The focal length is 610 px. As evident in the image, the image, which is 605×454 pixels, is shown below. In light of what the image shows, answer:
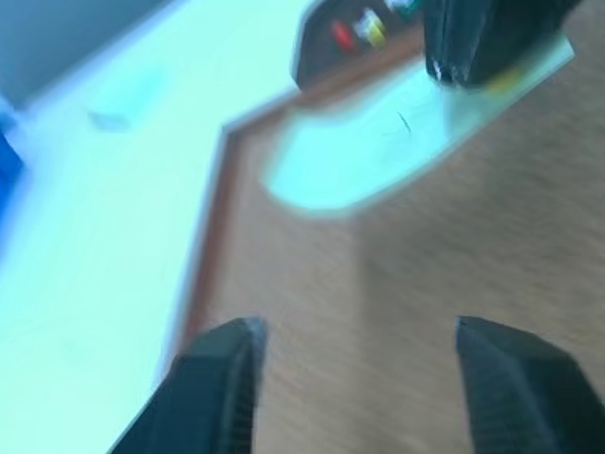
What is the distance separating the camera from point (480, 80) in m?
0.117

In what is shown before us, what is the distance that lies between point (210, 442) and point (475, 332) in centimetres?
5.3

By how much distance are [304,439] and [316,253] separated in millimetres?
82

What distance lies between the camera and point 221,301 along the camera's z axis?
287 millimetres

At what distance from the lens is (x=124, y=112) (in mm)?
567

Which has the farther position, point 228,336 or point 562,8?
point 562,8

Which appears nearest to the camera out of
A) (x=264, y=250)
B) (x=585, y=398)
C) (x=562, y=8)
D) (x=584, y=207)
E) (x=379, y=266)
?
(x=585, y=398)

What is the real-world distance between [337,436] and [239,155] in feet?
0.638

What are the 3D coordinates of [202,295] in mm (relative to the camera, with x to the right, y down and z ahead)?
(-48, 34, 294)

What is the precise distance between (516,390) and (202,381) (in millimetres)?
39

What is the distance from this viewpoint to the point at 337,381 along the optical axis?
21.2 cm

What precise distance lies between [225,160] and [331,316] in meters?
0.150

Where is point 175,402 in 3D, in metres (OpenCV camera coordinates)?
(-0.015, 0.021, 0.070)

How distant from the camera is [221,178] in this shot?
338 mm

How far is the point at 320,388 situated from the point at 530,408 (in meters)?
0.151

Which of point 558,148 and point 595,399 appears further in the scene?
point 558,148

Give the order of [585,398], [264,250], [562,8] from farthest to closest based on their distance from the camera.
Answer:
[264,250], [562,8], [585,398]

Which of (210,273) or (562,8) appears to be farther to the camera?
(210,273)

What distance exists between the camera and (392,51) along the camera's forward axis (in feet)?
0.981

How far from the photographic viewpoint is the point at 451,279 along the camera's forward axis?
7.99 inches

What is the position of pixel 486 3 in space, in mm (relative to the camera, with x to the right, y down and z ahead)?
(32, -39, 108)

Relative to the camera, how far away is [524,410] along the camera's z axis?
71 millimetres

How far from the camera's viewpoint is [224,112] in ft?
1.359
